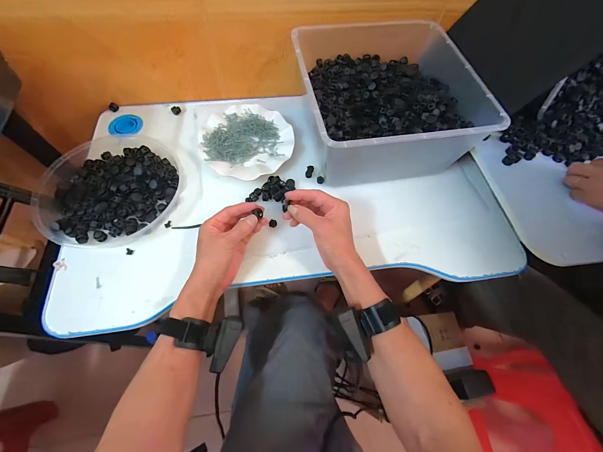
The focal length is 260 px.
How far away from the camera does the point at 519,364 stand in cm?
89.8

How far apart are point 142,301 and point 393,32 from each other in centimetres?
67.7

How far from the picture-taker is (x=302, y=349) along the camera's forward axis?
404 millimetres

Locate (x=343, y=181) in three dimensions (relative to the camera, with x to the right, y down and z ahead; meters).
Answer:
(0.079, -0.085, 0.499)

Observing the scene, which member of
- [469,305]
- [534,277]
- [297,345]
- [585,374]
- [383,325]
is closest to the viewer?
[383,325]

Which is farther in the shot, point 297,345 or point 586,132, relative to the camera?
point 586,132

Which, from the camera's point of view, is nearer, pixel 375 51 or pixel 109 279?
pixel 109 279

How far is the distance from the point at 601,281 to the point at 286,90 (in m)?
0.766

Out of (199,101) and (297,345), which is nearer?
(297,345)

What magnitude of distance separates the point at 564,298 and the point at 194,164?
801 millimetres

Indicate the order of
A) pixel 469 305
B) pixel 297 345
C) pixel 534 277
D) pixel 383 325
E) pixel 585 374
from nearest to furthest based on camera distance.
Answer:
pixel 383 325
pixel 297 345
pixel 585 374
pixel 534 277
pixel 469 305

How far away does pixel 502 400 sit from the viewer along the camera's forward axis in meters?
0.912

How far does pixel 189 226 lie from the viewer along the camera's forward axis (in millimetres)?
466

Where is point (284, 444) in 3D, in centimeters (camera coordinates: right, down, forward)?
(-2.3, 28.4, 34.0)

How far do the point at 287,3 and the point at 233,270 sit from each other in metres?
0.498

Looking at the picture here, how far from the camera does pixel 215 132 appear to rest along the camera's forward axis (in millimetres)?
520

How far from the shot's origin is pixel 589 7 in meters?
0.342

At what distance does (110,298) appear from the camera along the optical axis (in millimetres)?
406

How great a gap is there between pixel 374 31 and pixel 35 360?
1504 mm

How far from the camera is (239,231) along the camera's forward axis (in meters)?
0.385

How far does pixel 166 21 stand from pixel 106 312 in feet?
1.664

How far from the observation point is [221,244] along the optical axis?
0.376m

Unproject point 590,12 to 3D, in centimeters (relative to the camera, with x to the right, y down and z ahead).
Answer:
(37.5, -27.8, 34.0)
